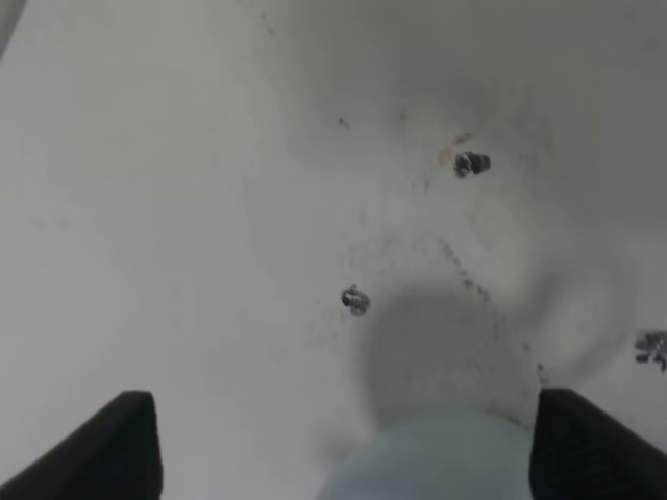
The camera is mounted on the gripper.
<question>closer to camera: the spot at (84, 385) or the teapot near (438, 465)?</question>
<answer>the teapot near (438, 465)</answer>
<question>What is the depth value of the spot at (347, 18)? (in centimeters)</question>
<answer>21.3 centimeters</answer>
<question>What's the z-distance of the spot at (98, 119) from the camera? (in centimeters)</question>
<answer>29.2 centimeters</answer>
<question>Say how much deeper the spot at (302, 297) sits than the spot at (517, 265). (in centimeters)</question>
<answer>4.9 centimeters</answer>
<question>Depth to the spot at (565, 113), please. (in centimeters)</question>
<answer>18.1 centimeters</answer>
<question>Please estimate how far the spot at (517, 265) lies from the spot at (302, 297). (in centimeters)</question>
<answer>8.6 centimeters</answer>
